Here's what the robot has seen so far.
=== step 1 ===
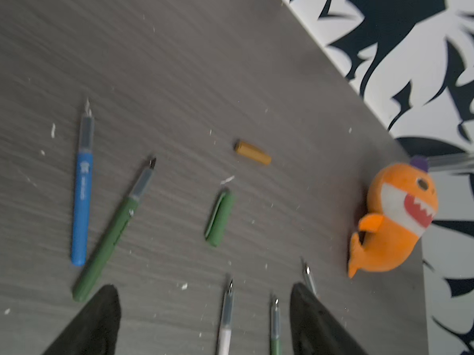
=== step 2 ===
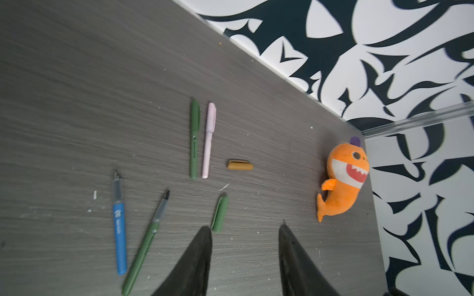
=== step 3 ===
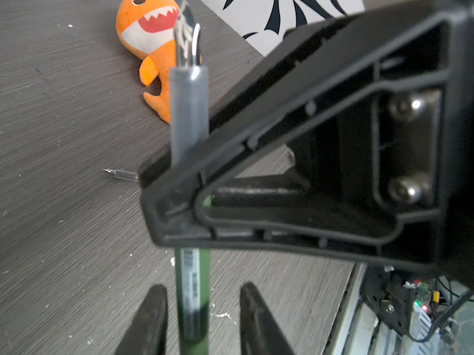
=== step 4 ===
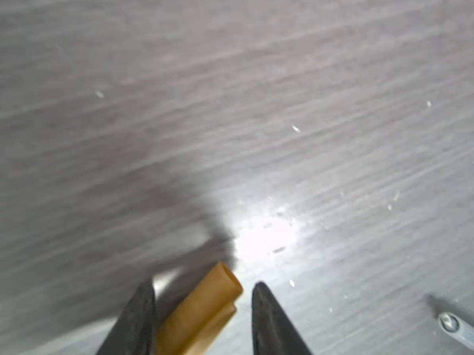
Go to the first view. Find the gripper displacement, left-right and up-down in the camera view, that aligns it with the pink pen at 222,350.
2.3 centimeters right, 20.3 centimeters down
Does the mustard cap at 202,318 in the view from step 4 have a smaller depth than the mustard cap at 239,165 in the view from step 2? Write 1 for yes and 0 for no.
1
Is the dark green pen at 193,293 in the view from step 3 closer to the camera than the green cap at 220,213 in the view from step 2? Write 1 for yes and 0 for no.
1
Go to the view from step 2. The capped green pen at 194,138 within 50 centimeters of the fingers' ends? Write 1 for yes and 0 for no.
1
